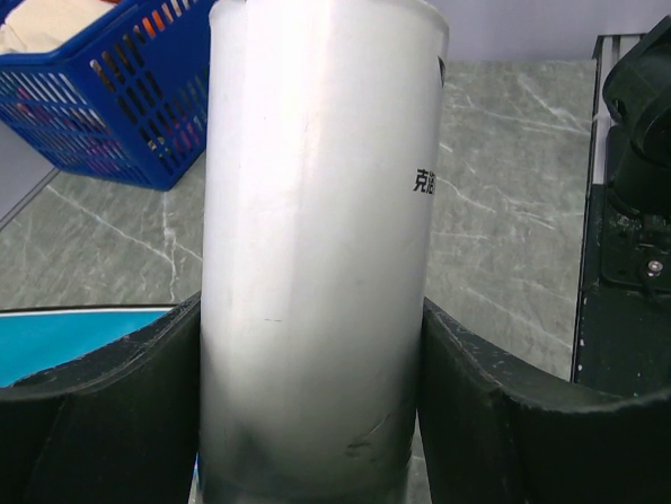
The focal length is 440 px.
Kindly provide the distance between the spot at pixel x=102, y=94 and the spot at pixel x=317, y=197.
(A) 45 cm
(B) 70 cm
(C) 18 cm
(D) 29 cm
A
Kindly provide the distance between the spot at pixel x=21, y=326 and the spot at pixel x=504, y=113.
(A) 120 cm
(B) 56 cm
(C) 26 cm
B
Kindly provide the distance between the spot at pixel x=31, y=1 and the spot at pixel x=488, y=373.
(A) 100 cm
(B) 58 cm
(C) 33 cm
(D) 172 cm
B
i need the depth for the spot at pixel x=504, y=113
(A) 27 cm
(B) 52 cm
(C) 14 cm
B
